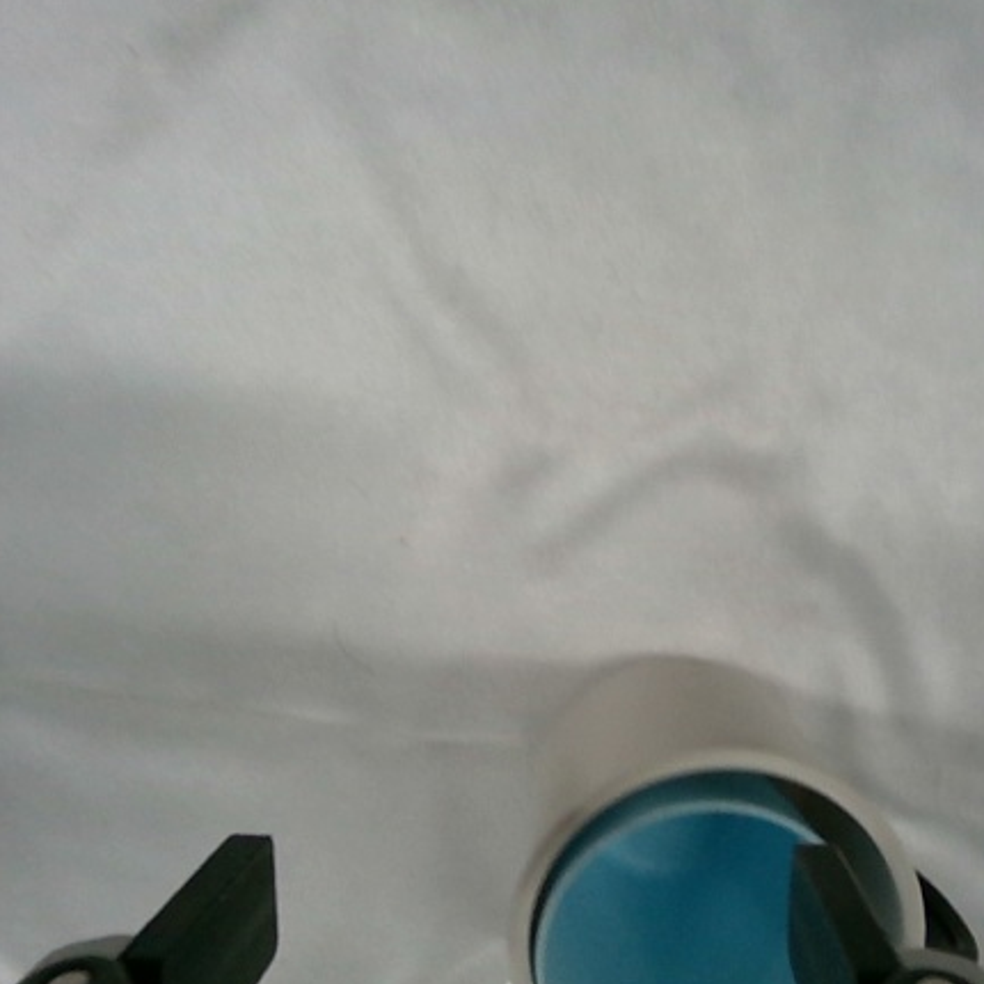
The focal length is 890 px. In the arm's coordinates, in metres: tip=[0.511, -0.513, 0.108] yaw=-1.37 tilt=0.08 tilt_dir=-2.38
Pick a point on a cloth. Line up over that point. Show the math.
Cloth: pixel (351, 369)
Where the gripper would land: (542, 693)
Error right in the picture ≈ -0.052 m
Error up in the picture ≈ 0.100 m
Picture right, in the arm's axes = (cos(yaw), sin(yaw)) = (cos(-1.37), sin(-1.37)) = (0.199, -0.980)
Picture up, in the arm's axes = (-sin(yaw), cos(yaw)) = (0.980, 0.199)
Move = error right × picture right + error up × picture up = -0.052 × (0.199, -0.980) + 0.100 × (0.980, 0.199) = (0.088, 0.071) m
Target = tip + move = (0.511, -0.513) + (0.088, 0.071) = (0.599, -0.442) m
Length of the move = √(0.088² + 0.071²) = 0.113 m
Lined up already (within 0.02 m)? 0.113 ≥ 0.02, so no
